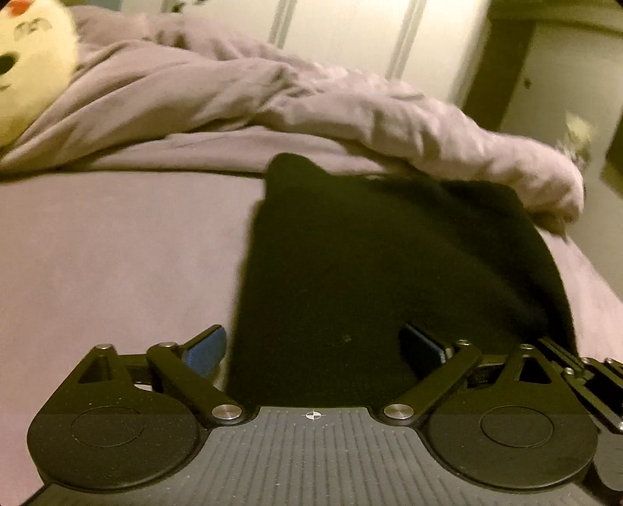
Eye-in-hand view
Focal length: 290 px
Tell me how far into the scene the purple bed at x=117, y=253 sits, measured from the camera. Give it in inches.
7.4 inches
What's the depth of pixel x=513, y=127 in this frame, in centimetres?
216.2 centimetres
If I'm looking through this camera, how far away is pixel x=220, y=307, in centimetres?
17.9 centimetres
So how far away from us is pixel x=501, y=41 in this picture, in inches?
82.8 inches
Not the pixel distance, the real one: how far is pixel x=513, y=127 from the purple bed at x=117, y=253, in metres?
3.174 metres
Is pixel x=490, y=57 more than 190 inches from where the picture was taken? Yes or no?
no
